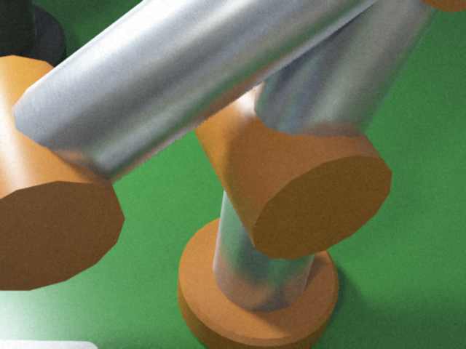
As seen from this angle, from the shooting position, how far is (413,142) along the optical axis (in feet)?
2.589

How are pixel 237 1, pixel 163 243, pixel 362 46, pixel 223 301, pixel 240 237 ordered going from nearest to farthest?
pixel 237 1 < pixel 362 46 < pixel 240 237 < pixel 223 301 < pixel 163 243

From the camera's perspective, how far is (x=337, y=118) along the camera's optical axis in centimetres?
45.9

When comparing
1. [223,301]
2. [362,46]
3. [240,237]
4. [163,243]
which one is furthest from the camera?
[163,243]

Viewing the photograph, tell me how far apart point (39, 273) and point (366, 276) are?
305mm

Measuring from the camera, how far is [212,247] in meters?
0.637

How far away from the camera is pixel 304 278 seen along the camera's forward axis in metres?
0.596

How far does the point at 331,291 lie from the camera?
621 mm

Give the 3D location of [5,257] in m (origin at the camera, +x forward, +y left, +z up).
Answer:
(0.450, 0.127, -0.047)

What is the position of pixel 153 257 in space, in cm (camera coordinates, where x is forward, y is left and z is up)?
(66.7, 6.5, -6.8)

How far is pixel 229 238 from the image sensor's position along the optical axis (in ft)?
1.840

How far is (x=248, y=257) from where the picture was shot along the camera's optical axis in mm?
557

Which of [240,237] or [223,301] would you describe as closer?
[240,237]

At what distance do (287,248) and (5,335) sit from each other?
0.239 m

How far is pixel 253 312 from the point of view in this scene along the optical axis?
60.1cm

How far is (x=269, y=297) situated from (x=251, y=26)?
0.817ft

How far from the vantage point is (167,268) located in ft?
2.169

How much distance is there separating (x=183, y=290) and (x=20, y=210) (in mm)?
211

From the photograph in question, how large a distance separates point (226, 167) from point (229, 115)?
3.2 cm

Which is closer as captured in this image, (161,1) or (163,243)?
(161,1)

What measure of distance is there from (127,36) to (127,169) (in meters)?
0.077

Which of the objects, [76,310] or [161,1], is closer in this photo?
[161,1]

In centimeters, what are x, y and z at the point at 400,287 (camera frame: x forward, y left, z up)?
(67.3, -14.0, -9.5)
